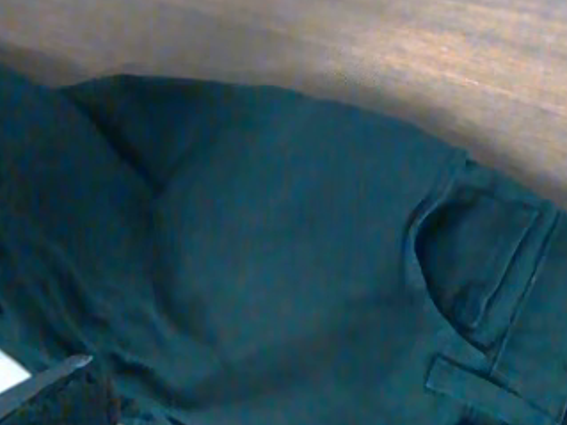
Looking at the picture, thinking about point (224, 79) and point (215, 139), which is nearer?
point (215, 139)

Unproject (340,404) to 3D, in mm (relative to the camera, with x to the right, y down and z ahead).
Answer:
(26, 86, 264)

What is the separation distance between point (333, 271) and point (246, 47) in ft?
0.704

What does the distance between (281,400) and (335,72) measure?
23.8 cm

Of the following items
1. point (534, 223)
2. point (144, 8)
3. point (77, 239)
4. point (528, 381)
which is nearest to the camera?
point (528, 381)

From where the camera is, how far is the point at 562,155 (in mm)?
353

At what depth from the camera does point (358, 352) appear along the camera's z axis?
0.903 ft

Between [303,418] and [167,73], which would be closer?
[303,418]

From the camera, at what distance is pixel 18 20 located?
50.7 cm

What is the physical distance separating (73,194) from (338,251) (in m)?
0.169

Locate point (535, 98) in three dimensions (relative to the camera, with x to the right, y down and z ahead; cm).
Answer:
(17.1, -7.7, 36.7)

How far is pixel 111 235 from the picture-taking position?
0.346 m

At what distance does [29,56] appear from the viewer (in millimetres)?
494

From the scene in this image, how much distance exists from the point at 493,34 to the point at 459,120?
0.070 metres

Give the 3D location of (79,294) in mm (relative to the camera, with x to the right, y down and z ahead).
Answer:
(-109, 44, 337)

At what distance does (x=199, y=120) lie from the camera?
39.6cm

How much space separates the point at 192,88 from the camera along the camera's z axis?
1.336 ft

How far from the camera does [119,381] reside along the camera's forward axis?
313 millimetres

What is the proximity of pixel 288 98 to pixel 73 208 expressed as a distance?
14.3 cm

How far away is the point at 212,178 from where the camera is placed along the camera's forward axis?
359 millimetres

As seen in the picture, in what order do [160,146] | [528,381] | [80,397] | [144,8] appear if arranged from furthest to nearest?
[144,8] → [160,146] → [528,381] → [80,397]

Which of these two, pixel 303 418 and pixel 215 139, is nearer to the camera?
pixel 303 418

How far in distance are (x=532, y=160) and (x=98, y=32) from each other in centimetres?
35.1
